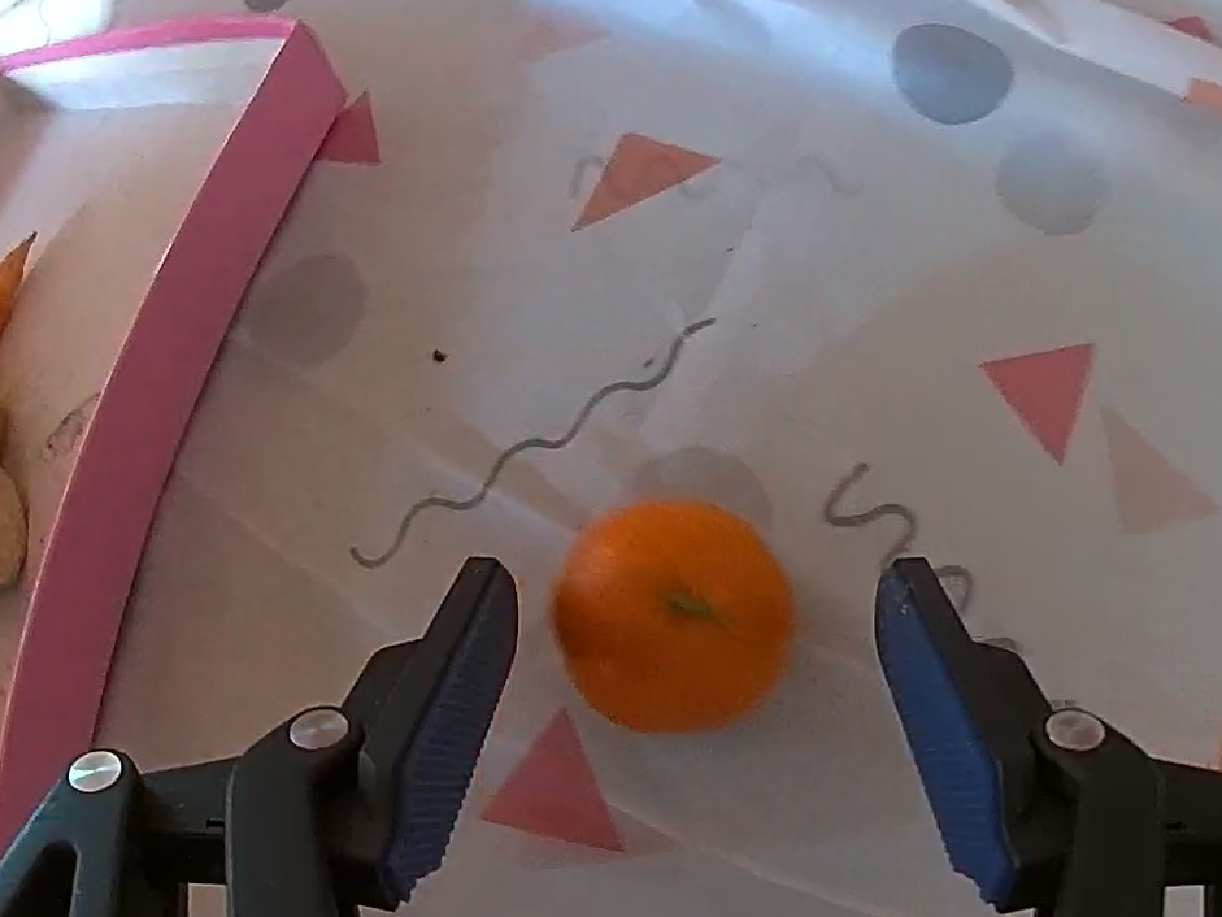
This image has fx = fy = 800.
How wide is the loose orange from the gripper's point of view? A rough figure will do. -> 0.04 metres
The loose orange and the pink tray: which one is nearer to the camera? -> The loose orange
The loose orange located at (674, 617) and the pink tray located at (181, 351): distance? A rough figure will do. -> 0.12 metres
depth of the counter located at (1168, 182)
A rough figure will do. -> 0.17 metres
